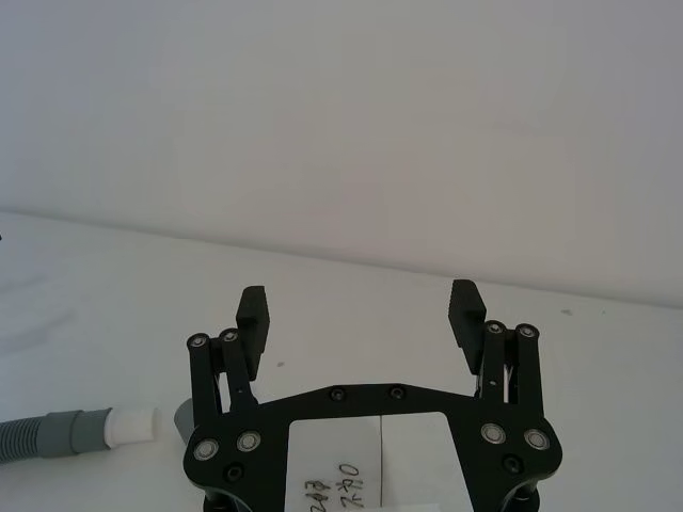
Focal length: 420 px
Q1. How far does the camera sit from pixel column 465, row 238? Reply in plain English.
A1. The camera is 410 millimetres from pixel column 465, row 238.

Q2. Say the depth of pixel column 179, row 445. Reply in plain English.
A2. Looks like 257 millimetres.

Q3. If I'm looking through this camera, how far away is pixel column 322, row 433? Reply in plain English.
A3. The depth is 104 millimetres.

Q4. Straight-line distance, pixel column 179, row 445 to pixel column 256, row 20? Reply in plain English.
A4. Close to 324 millimetres.

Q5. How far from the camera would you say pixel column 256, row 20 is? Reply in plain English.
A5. 343 millimetres from the camera.

